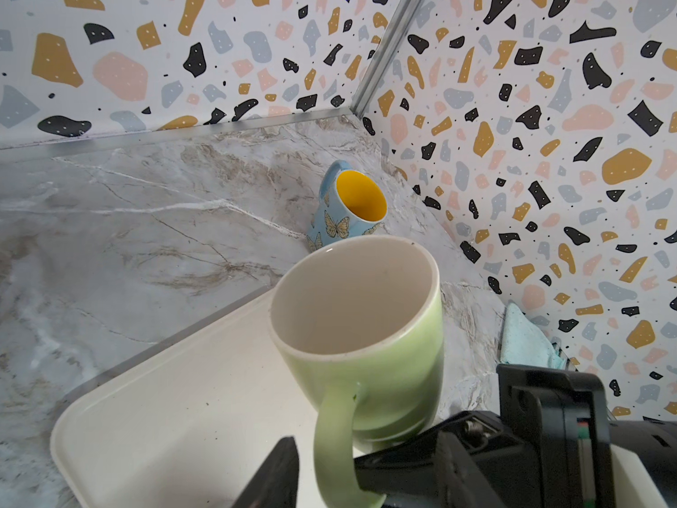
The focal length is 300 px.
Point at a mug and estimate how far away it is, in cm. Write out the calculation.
Location: (346, 225)
Edges: (319, 203), (381, 221)
Size in pixels = sqrt((381 - 319)**2 + (221 - 203)**2) = 65 px
True size ~ 8.9 cm
Depth = focal length * true size / size in pixels = 300 * 8.9 / 65 = 41.1 cm
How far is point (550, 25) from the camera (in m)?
0.524
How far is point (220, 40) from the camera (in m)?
0.417
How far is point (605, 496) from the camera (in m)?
0.110
